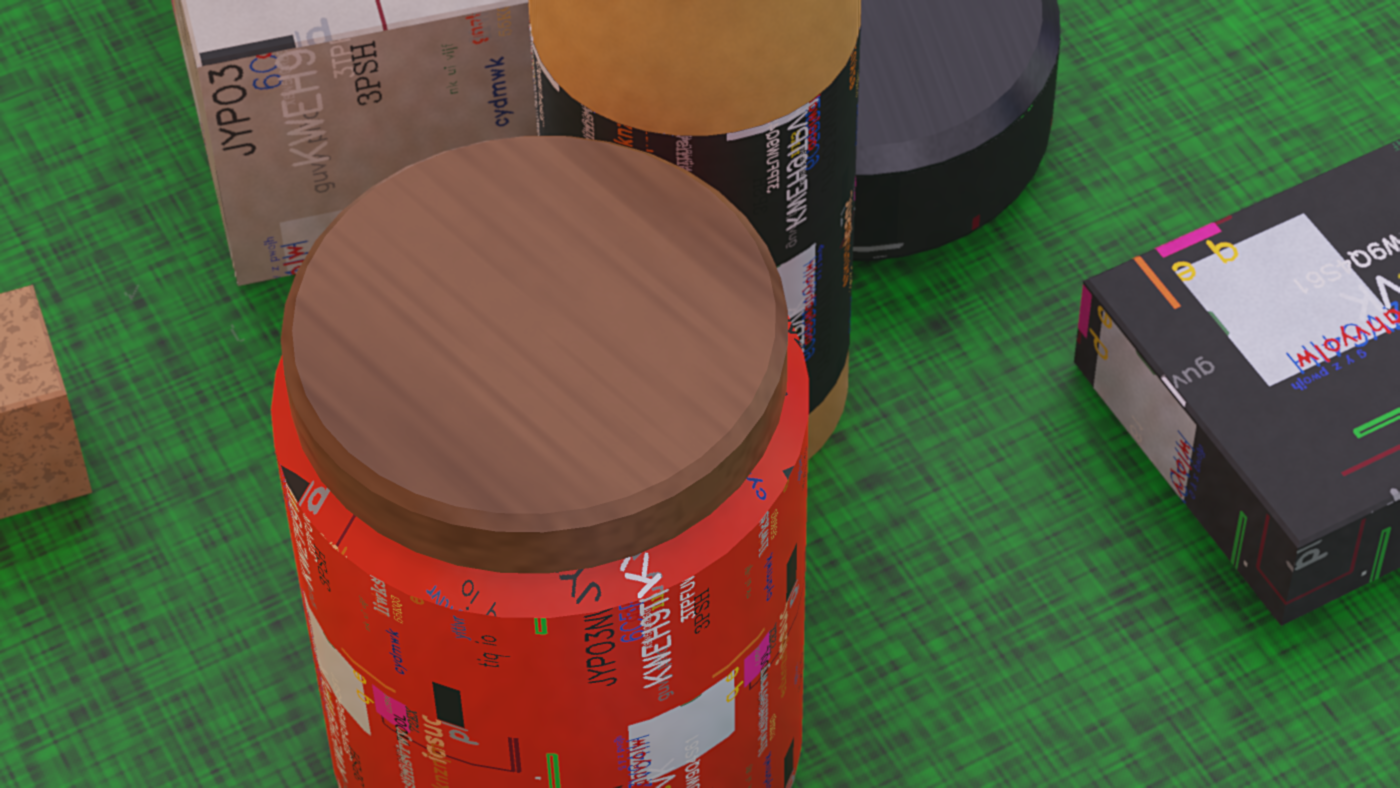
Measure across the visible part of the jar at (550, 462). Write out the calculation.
True size: about 8.4 cm
Opposite edges: (278, 462), (806, 462)
Apparent size = 806 - 278 = 528 px
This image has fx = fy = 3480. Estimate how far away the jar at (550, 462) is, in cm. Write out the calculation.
Distance = focal length * true size / apparent size = 3480 * 8.4 / 528 = 55.4 cm
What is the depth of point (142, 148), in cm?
73.9
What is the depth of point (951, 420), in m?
0.69
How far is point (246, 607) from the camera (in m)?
0.67
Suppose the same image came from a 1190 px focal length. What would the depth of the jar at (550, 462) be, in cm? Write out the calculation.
Distance = focal length * true size / apparent size = 1190 * 8.4 / 528 = 18.9 cm
